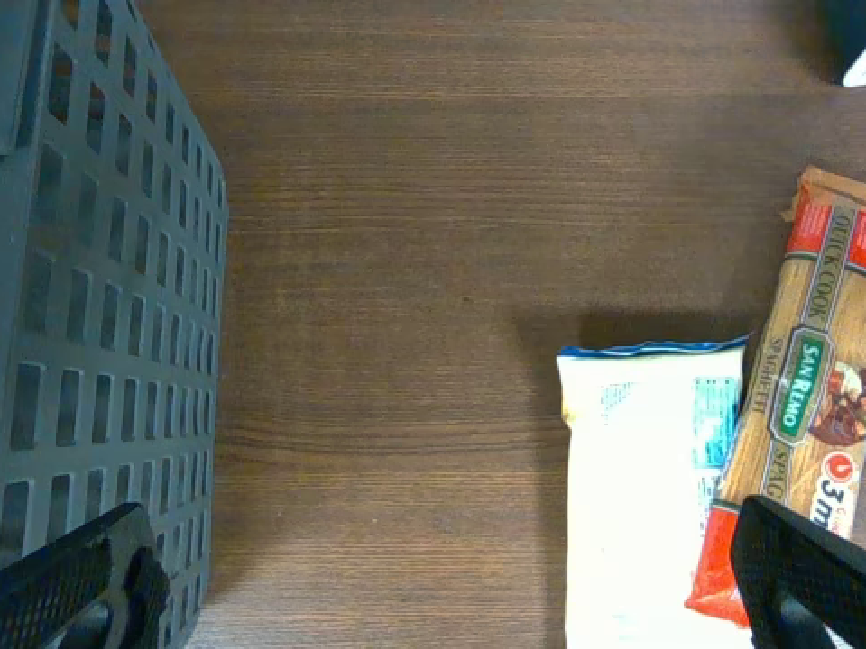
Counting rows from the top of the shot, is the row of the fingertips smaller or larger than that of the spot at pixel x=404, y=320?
The row number is larger for the fingertips.
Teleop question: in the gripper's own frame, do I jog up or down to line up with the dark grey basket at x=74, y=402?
The gripper should go down.
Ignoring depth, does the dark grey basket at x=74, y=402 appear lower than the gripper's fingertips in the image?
No.
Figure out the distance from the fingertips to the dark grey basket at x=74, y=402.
Something like 185 millimeters.
